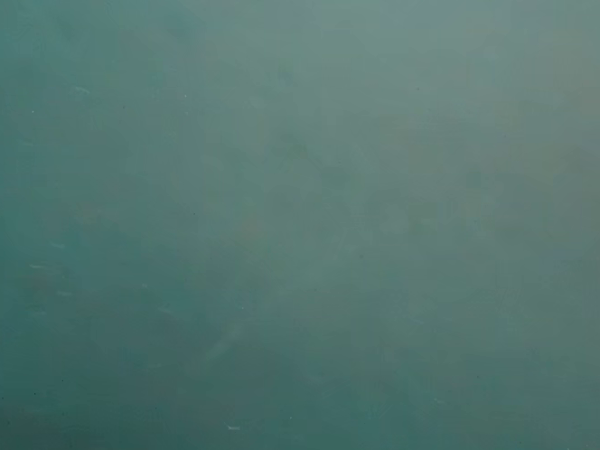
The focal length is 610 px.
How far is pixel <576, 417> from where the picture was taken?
0.230 metres
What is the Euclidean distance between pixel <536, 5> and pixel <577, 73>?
0.047 metres
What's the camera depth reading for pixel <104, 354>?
0.178 metres
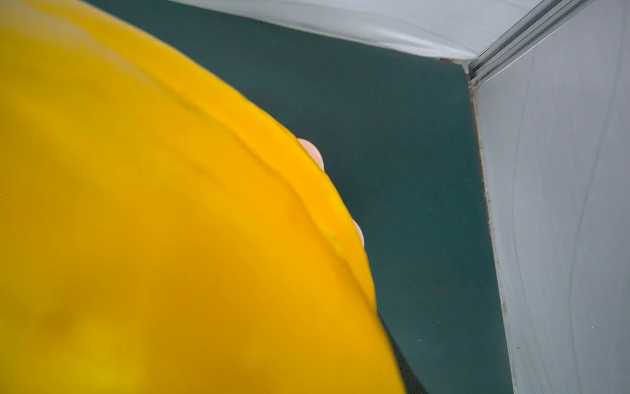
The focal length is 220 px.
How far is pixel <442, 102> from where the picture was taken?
0.379 metres
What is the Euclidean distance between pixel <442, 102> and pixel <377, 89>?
0.125 metres
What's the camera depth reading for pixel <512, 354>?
0.315 metres
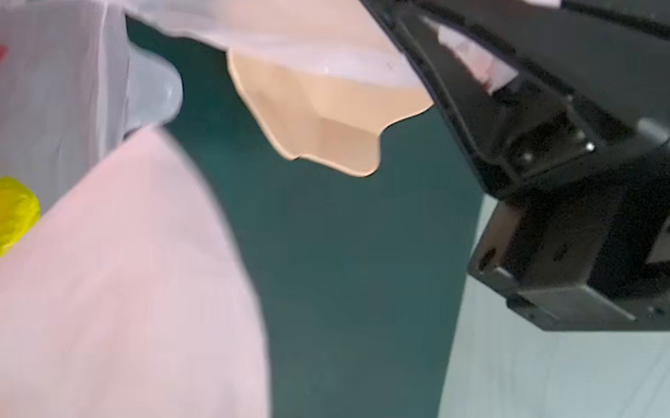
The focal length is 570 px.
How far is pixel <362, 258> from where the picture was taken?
0.552 metres
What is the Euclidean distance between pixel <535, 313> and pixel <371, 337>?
0.406 metres
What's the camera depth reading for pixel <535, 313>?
0.187 metres
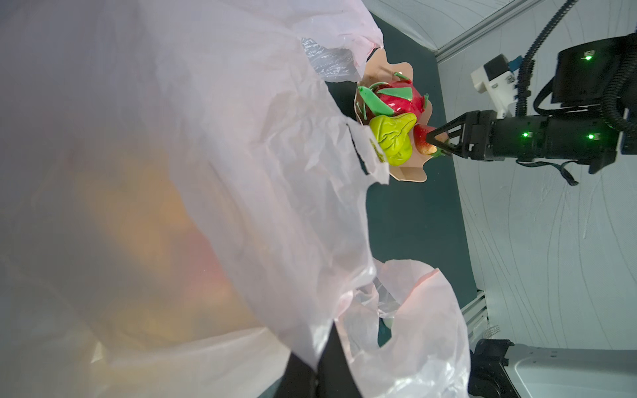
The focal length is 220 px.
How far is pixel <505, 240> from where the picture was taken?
0.624 metres
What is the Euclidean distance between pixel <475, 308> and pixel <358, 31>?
0.739 metres
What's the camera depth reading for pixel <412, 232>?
0.505 metres
